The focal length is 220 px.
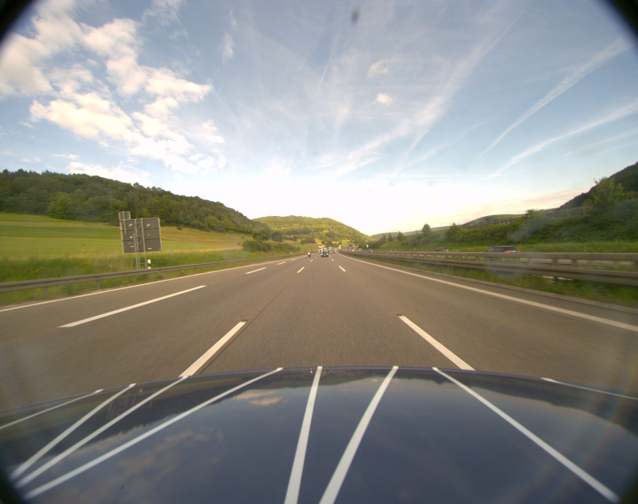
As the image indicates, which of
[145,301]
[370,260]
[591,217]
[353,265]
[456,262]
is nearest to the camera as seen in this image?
[145,301]

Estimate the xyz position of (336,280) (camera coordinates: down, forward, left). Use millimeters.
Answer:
(1442, 12432, -909)

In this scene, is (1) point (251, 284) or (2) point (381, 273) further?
(2) point (381, 273)

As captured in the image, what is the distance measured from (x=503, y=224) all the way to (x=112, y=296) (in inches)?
2819

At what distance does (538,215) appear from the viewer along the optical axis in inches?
1856

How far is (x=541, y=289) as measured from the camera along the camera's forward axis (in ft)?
27.0

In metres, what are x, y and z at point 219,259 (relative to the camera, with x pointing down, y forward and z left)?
(0.63, 30.36, 13.58)

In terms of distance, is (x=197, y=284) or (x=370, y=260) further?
(x=370, y=260)

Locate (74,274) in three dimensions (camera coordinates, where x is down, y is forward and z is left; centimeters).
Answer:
(127, 1424, 1562)

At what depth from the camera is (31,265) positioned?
13.0 m

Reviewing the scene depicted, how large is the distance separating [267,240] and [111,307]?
2144 inches

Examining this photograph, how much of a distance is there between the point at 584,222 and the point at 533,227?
300 inches

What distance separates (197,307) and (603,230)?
56.7 meters

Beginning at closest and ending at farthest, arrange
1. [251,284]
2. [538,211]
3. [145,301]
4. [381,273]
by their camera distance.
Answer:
[145,301] < [251,284] < [381,273] < [538,211]

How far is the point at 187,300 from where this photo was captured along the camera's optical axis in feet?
26.5

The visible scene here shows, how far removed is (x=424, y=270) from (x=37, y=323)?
16770 millimetres

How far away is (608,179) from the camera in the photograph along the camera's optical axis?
36053 millimetres

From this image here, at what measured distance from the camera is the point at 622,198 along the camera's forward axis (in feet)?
114

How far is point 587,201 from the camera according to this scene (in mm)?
37061

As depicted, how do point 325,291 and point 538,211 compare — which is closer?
point 325,291

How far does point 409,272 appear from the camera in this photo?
15466 millimetres

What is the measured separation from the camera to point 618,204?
113 ft

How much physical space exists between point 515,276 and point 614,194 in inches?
1882
